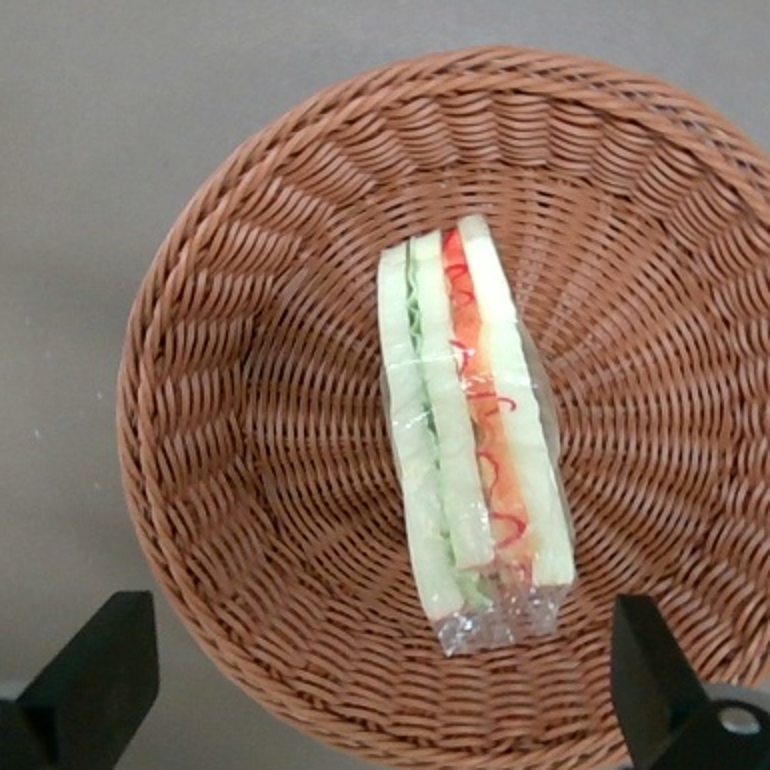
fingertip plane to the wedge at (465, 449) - 9 cm
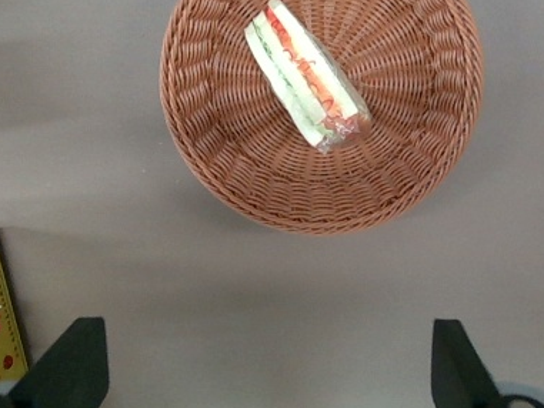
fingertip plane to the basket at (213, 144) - 38 cm
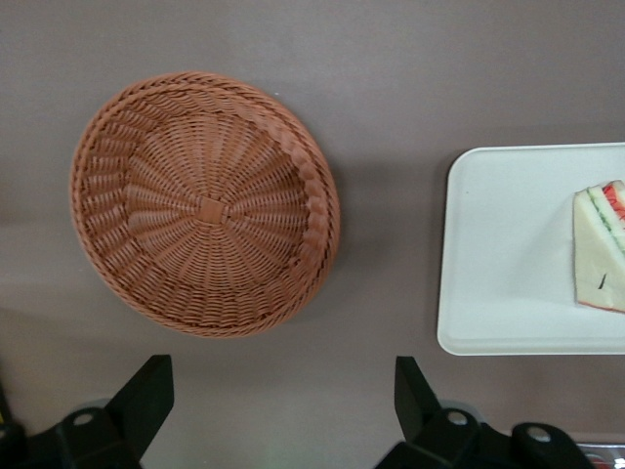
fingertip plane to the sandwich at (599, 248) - 25 cm
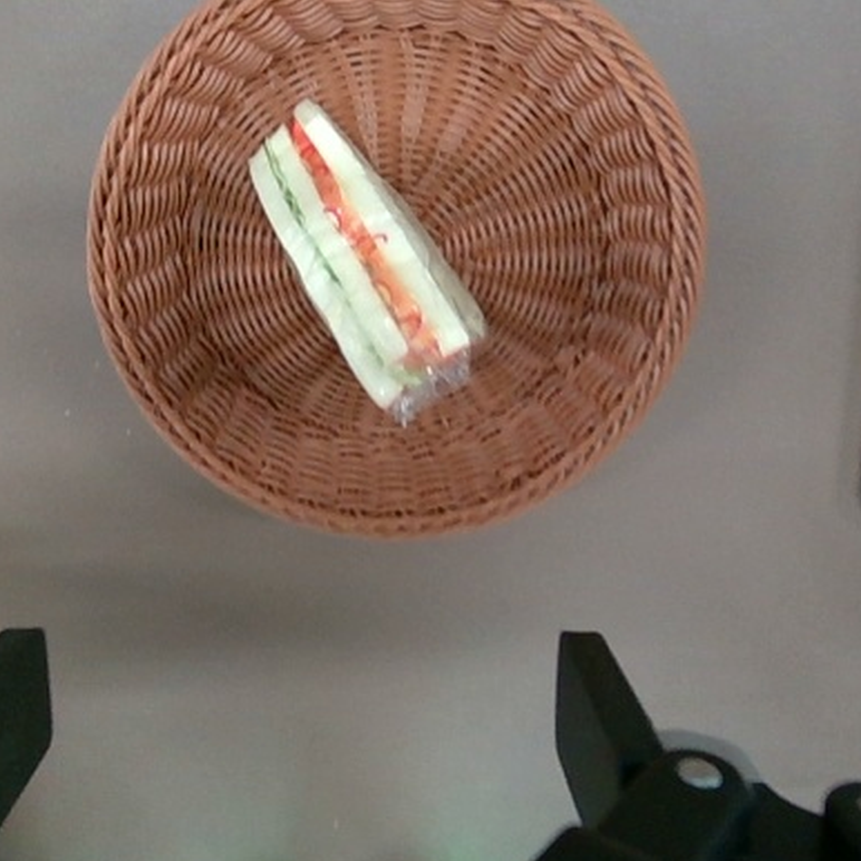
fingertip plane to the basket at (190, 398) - 29 cm
